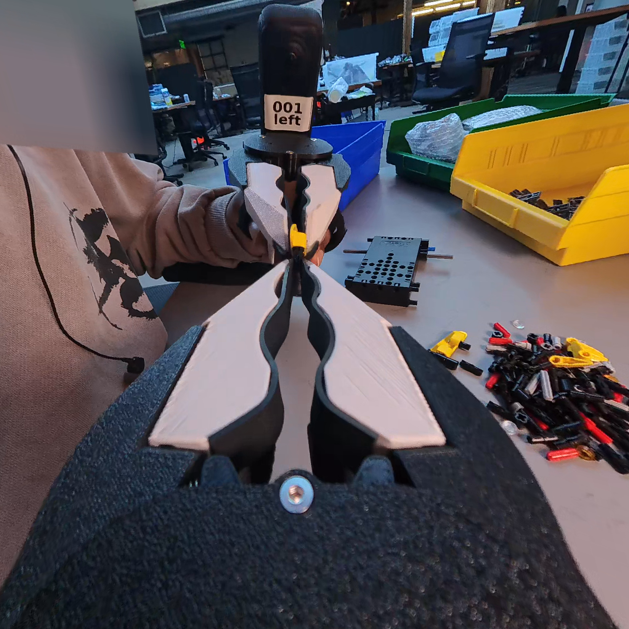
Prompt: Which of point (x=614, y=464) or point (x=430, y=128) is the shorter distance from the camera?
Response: point (x=614, y=464)

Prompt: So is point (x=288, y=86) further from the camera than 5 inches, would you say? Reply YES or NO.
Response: YES

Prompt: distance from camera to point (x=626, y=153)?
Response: 18.2 inches

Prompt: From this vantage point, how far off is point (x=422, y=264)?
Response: 14.5 inches

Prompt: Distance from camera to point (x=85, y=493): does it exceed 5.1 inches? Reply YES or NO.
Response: NO

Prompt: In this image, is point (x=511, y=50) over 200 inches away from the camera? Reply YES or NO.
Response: NO

